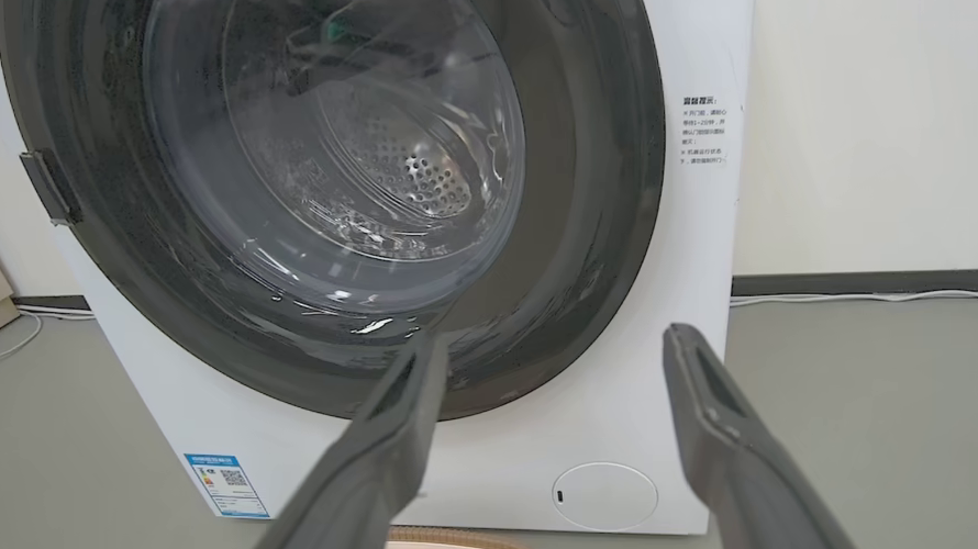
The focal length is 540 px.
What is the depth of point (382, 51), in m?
0.413
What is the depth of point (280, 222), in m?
0.488
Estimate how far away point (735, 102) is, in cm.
37.1
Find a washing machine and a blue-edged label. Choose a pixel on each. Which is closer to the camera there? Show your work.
Washing machine: at (374, 66), depth: about 42.3 cm
Blue-edged label: at (218, 469), depth: about 64.6 cm
Comparison: 42.3 < 64.6
Closer: washing machine
